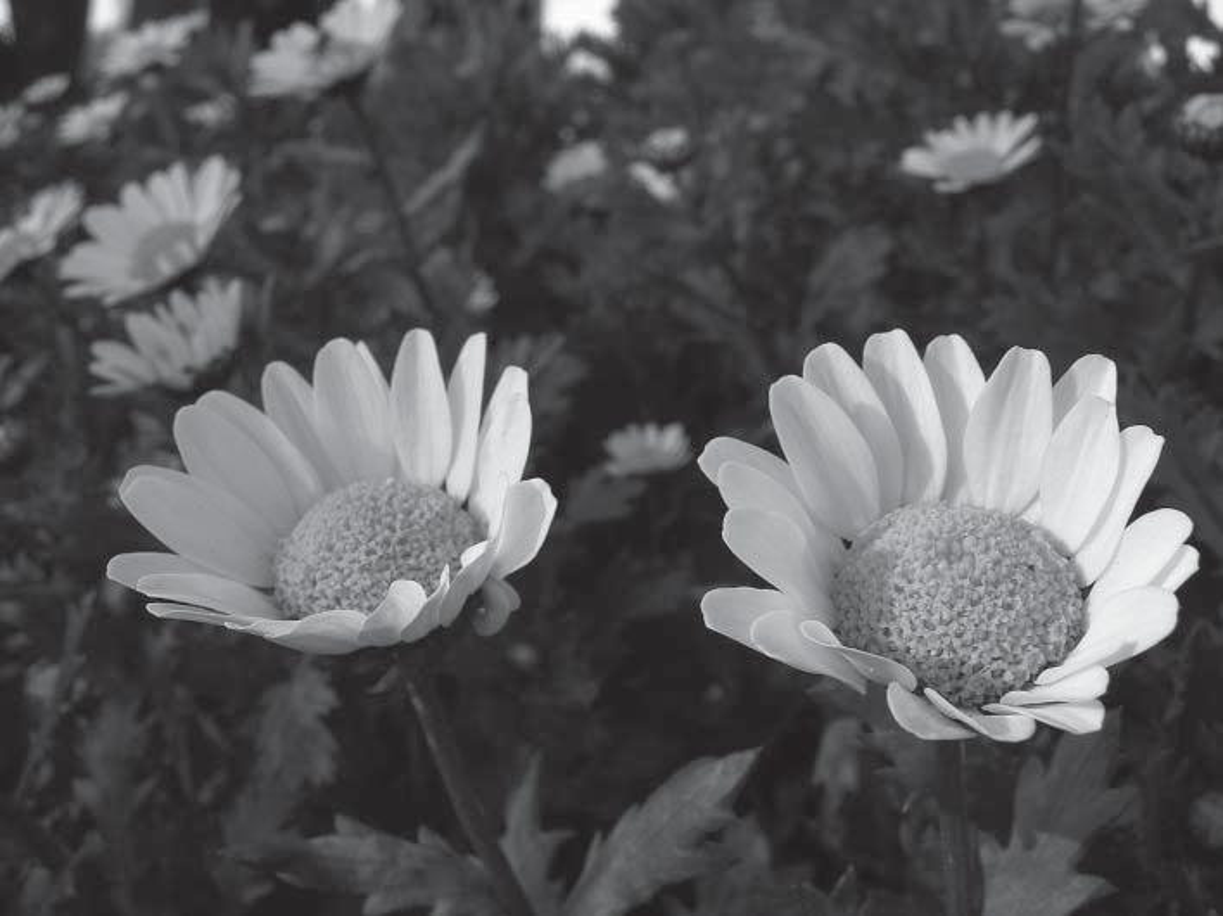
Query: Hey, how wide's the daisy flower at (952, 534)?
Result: 0.036 m
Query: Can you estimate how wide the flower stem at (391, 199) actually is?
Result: 0.002 m
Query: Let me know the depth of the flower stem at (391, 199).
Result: 0.266 m
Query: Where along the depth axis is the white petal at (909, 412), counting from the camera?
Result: 0.144 m
